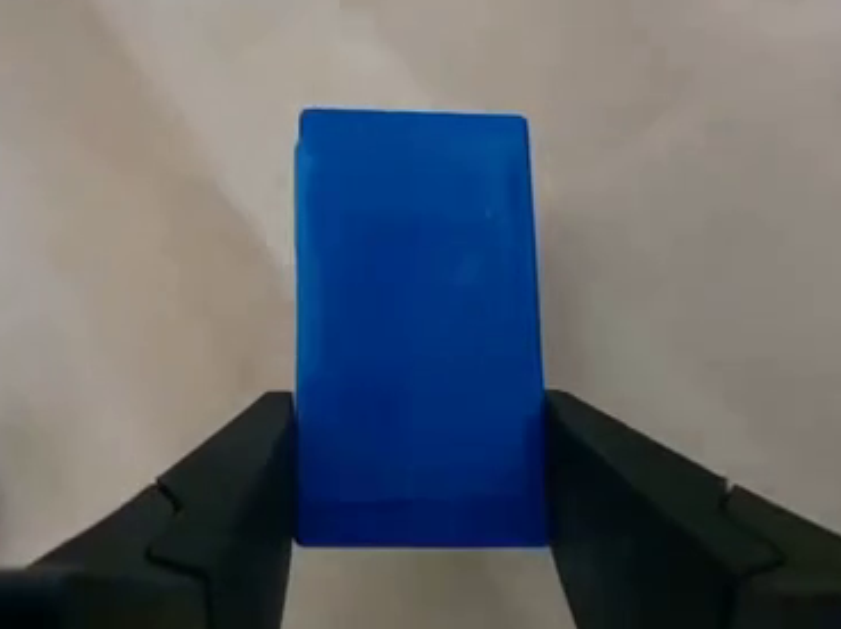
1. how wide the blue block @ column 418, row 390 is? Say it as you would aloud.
Three centimetres
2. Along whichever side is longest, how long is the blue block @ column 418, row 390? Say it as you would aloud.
Six centimetres
